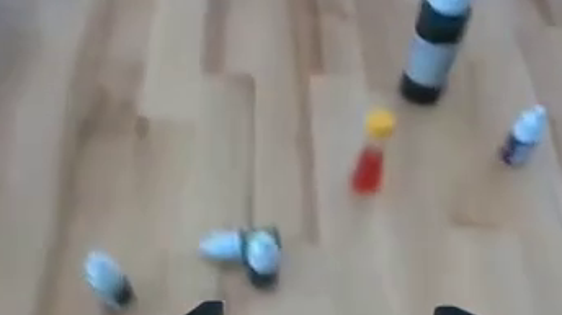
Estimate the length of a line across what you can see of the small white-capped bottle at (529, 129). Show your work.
Physical span ≈ 4.4 cm
Edge pixels: (506, 163), (544, 108)
Apparent span = √((544 − 506)² + (163 − 108)²) = 67 px
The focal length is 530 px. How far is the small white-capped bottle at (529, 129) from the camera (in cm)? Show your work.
Distance = focal length × physical span ÷ apparent span = 530 × 4.4 ÷ 67 = 34.8 cm
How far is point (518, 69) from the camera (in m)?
0.43
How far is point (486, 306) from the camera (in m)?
0.32
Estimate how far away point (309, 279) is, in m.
0.33
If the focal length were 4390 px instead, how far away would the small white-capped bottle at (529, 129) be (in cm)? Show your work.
Distance = focal length × physical span ÷ apparent span = 4390 × 4.4 ÷ 67 = 288.3 cm
